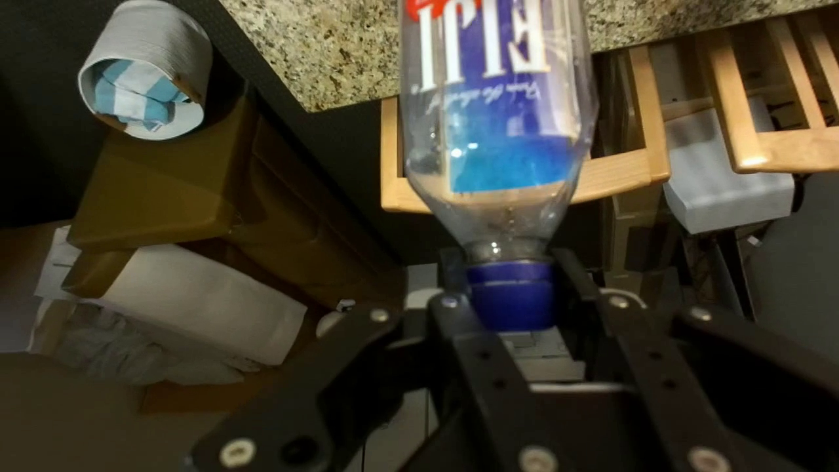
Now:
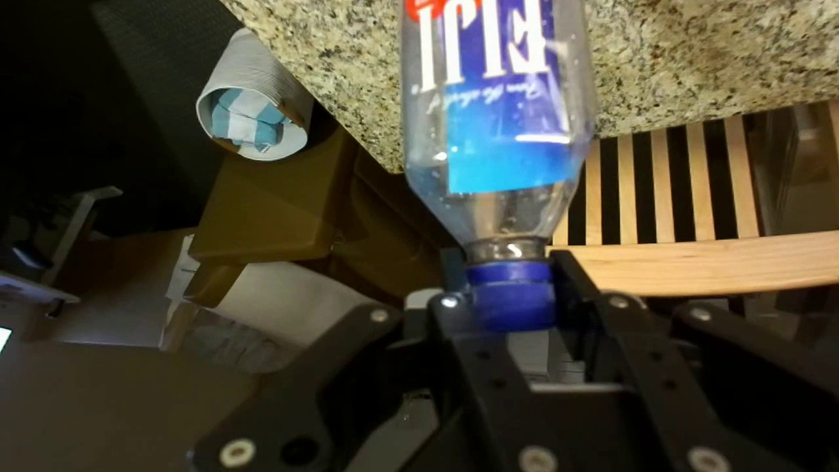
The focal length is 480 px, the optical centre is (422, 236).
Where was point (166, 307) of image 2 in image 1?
[35, 306]
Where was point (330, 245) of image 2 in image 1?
[230, 225]
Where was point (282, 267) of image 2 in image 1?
[175, 253]
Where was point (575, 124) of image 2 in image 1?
moved
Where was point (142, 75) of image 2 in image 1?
[2, 48]
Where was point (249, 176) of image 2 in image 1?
[135, 158]
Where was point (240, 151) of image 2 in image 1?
[126, 129]
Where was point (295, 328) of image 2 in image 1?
[189, 319]
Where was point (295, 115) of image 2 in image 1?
[191, 90]
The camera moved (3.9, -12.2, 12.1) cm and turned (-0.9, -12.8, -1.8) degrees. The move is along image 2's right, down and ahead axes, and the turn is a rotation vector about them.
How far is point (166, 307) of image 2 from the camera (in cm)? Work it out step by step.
Match in image 1: (35, 306)
Lens distortion: small
Corrected for the turn = (35, 306) rotated by (0.9, 12.8, 1.8) degrees = (186, 280)
Shift in y = 280 − 307 = -27 px
Pixels from centre = 280 − 236 = 44 px
Depth = (focal length × move down − pixels from centre × move ahead) ÷ shift = (480 × (-12.2) − 44 × 12.1) ÷ (-27) = (-5856 − 532.4) ÷ (-27) = -6388.4 ÷ (-27) = 236.6 cm
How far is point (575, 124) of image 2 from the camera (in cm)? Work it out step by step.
Match in image 1: it moved, so can't triangulate
Depth ≈ 15.9 cm
